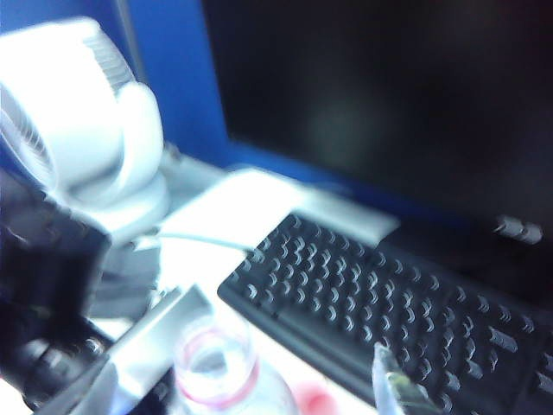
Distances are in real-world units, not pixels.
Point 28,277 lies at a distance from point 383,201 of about 42 cm.
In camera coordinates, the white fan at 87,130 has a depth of 49 cm.
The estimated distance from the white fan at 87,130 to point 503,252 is 48 cm.
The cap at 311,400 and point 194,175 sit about 52 cm from each other.
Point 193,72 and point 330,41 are 41 cm apart.
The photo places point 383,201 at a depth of 54 cm.
